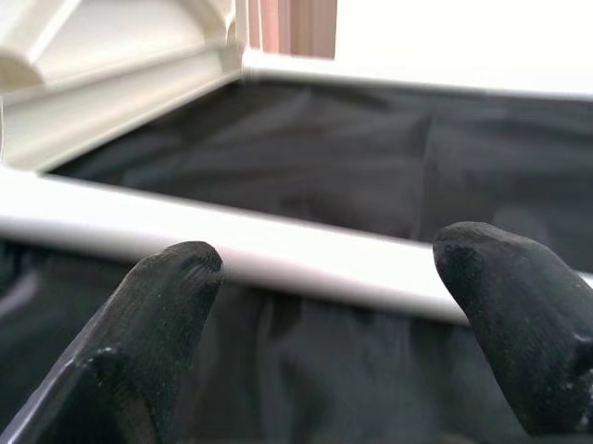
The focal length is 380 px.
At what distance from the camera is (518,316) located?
0.222 feet

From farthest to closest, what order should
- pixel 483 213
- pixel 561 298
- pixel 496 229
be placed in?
pixel 483 213 > pixel 496 229 > pixel 561 298

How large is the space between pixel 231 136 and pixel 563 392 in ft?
1.218

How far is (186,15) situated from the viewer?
46.4cm

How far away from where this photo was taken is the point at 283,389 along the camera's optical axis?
140 millimetres

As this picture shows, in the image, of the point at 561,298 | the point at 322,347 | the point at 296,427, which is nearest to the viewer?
the point at 561,298

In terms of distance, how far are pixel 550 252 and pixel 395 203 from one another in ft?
0.657

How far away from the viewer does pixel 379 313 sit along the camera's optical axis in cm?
17.3

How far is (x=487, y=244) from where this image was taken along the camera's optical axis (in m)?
0.080

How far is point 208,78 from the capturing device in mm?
537

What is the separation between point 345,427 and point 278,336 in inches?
1.79

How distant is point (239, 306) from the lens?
17.2 centimetres

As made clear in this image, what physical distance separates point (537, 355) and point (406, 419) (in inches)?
3.31

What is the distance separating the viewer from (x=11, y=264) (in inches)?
7.31

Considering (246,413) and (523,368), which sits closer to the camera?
(523,368)

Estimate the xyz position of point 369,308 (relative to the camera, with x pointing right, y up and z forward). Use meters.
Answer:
(0.033, -0.042, 0.173)

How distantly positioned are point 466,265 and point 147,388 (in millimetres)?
71

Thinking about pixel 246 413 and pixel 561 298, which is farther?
pixel 246 413

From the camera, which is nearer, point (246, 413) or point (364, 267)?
point (246, 413)

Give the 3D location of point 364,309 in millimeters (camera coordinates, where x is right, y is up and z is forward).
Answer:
(31, -43, 175)

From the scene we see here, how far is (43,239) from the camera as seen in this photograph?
0.193m

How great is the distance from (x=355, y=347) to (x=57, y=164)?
11.43 inches

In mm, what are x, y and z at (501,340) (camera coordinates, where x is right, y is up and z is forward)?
(40, -24, 73)
